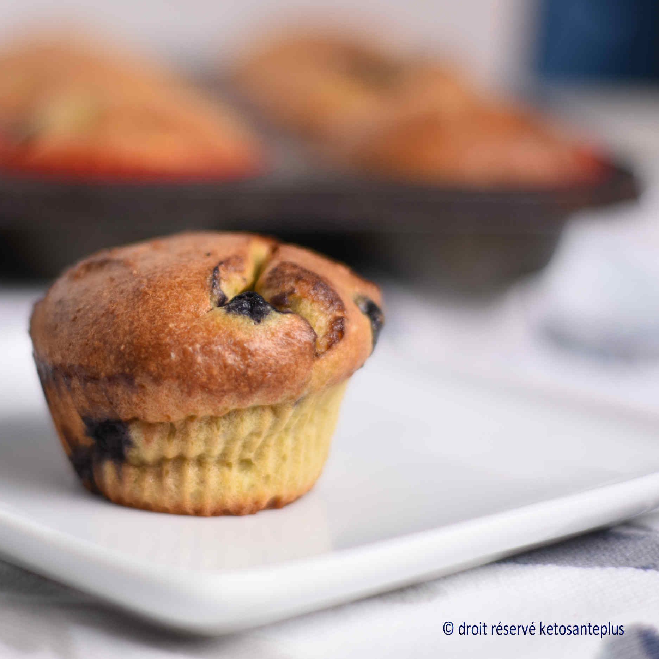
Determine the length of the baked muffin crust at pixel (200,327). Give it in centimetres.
6.2
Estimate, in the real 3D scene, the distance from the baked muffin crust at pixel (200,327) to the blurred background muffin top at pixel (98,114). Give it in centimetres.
17.4
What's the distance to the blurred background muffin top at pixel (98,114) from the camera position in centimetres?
45.0
